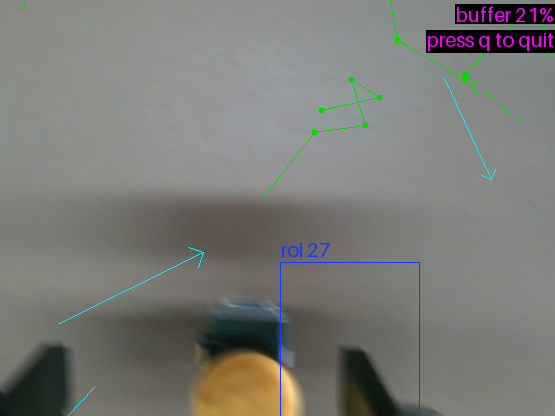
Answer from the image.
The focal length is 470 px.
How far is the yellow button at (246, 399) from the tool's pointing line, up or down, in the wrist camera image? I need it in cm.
Approximately 1.7 cm down.
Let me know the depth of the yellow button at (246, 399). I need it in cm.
Its depth is about 16.9 cm.
